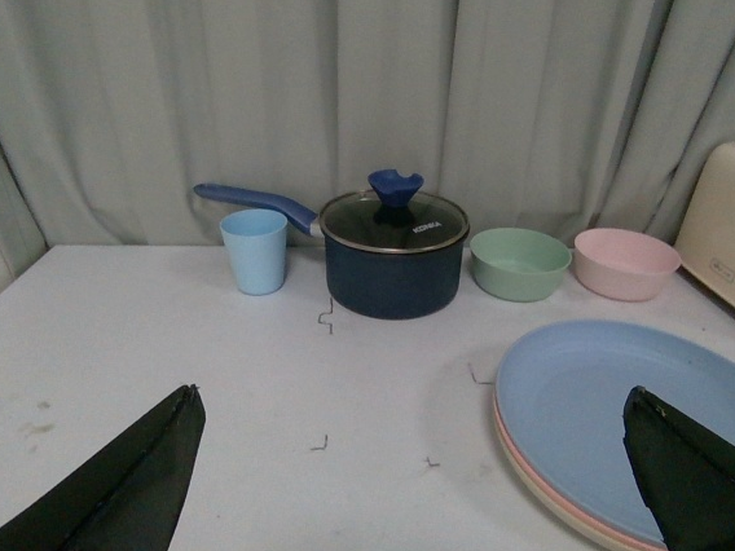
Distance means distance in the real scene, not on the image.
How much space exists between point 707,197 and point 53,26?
764 millimetres

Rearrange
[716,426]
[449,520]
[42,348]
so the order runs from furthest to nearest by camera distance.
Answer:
[42,348] → [716,426] → [449,520]

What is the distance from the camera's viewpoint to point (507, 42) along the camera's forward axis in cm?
54.7

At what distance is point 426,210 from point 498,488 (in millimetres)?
312

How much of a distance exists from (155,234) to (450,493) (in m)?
0.515

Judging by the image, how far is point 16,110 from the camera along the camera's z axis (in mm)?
582

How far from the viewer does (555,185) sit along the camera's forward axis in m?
0.659

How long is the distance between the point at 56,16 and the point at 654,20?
63.6 cm

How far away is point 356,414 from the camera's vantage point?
0.448 m

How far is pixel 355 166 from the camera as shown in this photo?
24.90 inches

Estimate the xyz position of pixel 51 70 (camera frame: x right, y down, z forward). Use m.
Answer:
(-0.353, -0.229, 0.565)

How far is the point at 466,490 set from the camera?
381mm

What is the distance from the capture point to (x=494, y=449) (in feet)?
1.361

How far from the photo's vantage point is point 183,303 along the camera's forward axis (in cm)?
59.4

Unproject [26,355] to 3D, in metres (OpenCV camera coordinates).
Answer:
(-0.347, 0.081, 0.513)

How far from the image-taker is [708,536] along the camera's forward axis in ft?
0.263

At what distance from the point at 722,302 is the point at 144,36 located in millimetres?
721

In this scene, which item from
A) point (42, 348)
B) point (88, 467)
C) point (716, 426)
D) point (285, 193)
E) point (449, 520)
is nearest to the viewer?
point (88, 467)

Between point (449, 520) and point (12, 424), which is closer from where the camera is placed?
point (449, 520)

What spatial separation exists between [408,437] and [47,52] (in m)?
0.555

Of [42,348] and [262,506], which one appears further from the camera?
[42,348]

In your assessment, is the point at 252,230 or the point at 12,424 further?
the point at 252,230

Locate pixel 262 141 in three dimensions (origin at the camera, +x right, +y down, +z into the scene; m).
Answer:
(-0.125, -0.159, 0.612)
